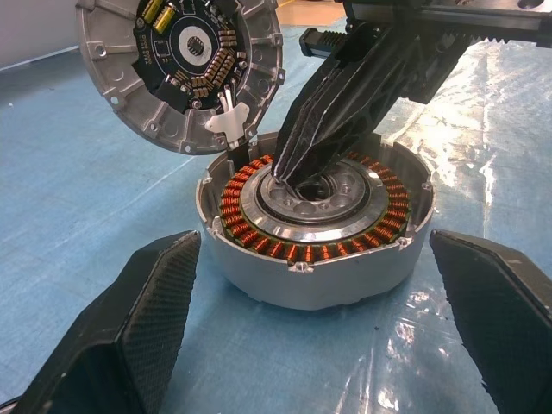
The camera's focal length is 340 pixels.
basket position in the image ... not in frame
range to point (247, 182) ... 140 mm
